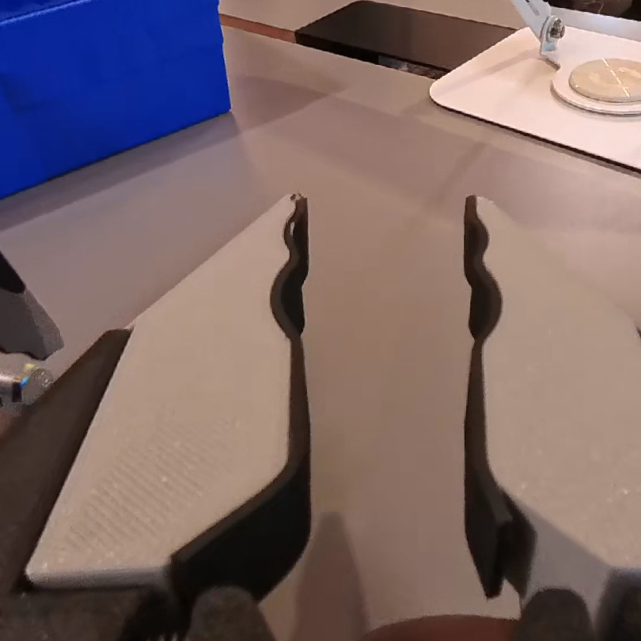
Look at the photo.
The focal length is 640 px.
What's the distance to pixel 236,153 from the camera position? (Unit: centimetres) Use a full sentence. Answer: Pixel 236,153 sits 42.6cm from the camera.
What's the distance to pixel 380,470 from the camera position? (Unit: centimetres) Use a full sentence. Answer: Pixel 380,470 sits 24.5cm from the camera.
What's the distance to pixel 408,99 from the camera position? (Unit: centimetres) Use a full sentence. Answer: Pixel 408,99 sits 44.9cm from the camera.
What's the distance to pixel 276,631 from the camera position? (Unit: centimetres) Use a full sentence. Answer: Pixel 276,631 sits 21.3cm from the camera.
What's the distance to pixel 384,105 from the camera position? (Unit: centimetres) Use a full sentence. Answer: Pixel 384,105 sits 44.5cm from the camera.
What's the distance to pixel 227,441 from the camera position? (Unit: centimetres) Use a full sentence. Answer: Pixel 227,441 sits 8.0cm from the camera.
